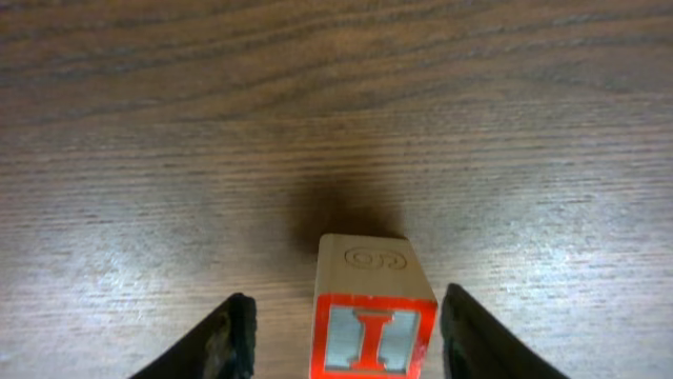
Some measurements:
Q1. How far from the camera would you say pixel (x=530, y=28) is?
a: 4 centimetres b: 9 centimetres
A1. b

Q2. Any idea how far pixel (x=566, y=143) is from pixel (x=367, y=251)?
a: 29 centimetres b: 7 centimetres c: 14 centimetres d: 62 centimetres
A2. b

Q3. Is pixel (x=337, y=314) or pixel (x=139, y=237) the nearer one?
a: pixel (x=337, y=314) b: pixel (x=139, y=237)
A3. a

Q4. From this vantage point, how far off is pixel (x=322, y=276)?
a: 4 centimetres b: 19 centimetres c: 9 centimetres
A4. c

